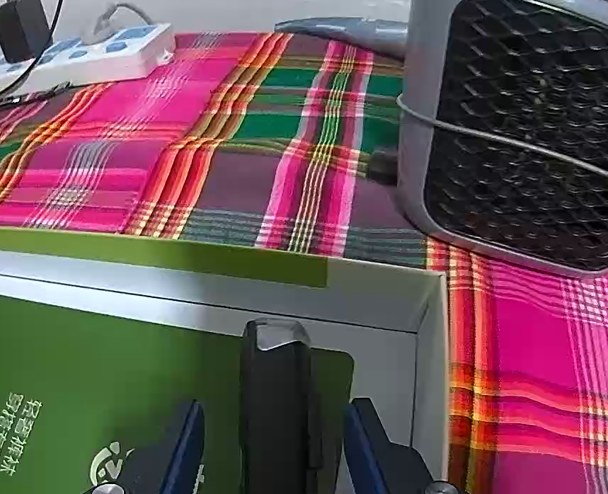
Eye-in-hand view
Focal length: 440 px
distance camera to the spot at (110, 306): 16 cm
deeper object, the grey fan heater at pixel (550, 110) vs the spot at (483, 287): the spot at (483, 287)
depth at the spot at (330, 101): 28 cm
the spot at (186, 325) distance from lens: 16 cm
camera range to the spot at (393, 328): 15 cm
